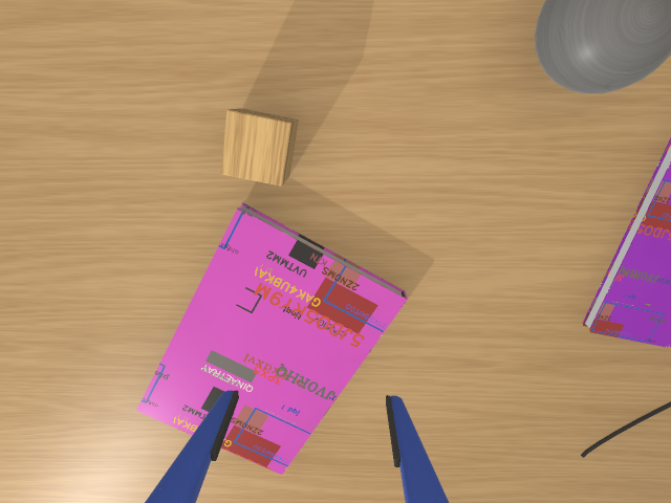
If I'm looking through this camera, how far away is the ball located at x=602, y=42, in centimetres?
18.9
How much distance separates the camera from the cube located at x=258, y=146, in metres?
0.234
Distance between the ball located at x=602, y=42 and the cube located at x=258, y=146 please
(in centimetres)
17.6
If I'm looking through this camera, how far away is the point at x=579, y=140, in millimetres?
263
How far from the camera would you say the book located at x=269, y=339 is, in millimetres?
303
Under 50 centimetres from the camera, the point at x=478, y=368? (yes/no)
Yes
